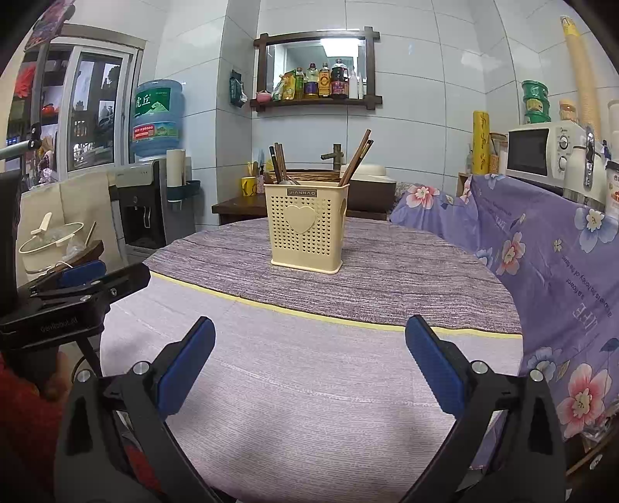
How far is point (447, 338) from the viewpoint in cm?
24.6

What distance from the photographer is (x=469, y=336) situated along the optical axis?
24.3 cm

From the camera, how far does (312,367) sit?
8.90 inches

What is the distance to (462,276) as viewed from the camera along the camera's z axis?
38.8 cm

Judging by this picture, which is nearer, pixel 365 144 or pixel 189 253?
pixel 365 144

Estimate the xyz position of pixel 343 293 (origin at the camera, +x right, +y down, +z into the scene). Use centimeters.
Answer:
(5.2, 6.7, 36.3)

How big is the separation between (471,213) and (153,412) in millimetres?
1123

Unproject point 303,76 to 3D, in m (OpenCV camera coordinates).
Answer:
(-0.037, -0.987, 1.095)

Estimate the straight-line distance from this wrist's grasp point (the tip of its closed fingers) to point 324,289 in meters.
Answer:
0.247

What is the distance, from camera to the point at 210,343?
102 millimetres

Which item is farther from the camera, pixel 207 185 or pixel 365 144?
pixel 207 185

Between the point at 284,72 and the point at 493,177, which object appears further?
the point at 284,72

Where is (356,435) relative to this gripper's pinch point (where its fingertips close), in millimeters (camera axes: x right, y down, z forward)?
(37, 115, 18)

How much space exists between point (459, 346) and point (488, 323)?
7.9cm

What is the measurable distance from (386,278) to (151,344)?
38.0 cm

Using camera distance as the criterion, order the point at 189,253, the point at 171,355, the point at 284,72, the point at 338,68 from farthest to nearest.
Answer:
the point at 284,72
the point at 338,68
the point at 189,253
the point at 171,355

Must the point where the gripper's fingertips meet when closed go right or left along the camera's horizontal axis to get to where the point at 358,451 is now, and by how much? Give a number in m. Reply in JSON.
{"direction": "right", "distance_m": 0.037}

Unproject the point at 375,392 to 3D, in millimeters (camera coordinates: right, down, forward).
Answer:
(61, 135, 190)

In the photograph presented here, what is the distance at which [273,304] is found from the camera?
33.6 centimetres

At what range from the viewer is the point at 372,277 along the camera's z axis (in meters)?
0.409

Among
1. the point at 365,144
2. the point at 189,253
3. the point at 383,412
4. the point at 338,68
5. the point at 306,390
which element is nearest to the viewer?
the point at 383,412

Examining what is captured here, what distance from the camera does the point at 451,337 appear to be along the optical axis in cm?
24.8

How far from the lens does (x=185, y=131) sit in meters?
1.001

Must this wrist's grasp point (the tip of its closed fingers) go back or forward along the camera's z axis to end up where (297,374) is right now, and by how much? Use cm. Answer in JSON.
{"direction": "forward", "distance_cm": 8.7}

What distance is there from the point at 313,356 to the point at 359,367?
0.051 metres

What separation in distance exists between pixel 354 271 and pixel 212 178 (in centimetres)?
94.0

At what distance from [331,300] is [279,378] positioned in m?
0.157
